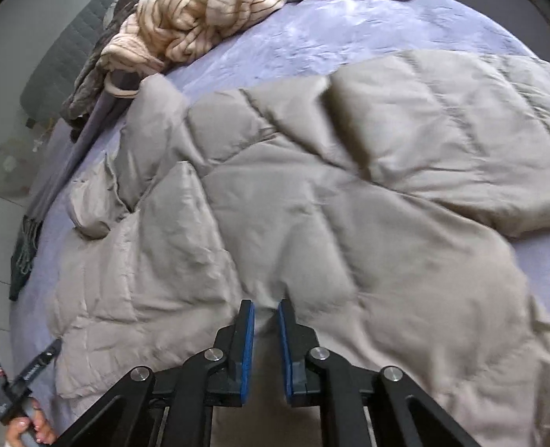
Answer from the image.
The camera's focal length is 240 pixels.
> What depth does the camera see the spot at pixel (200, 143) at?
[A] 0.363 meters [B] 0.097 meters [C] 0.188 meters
C
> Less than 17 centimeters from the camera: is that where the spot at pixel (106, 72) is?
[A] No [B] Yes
A
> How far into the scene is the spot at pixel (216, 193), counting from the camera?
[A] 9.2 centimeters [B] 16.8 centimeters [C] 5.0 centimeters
B
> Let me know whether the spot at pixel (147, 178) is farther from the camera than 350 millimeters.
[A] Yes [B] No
B
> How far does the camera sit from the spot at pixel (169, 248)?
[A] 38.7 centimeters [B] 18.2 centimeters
B
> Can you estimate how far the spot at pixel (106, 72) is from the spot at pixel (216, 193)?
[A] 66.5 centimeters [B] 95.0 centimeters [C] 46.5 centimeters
C
